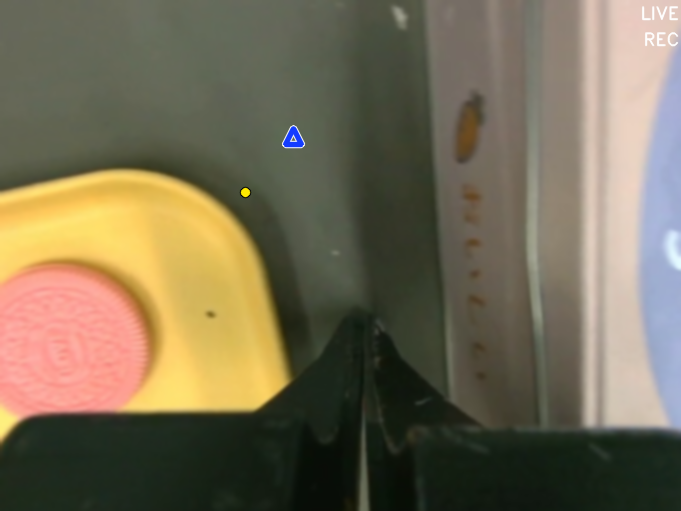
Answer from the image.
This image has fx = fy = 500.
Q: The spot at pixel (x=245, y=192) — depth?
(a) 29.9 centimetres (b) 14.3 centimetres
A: (b) 14.3 centimetres
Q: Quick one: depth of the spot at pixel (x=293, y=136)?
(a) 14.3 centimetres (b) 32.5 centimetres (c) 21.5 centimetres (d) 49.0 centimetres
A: (a) 14.3 centimetres
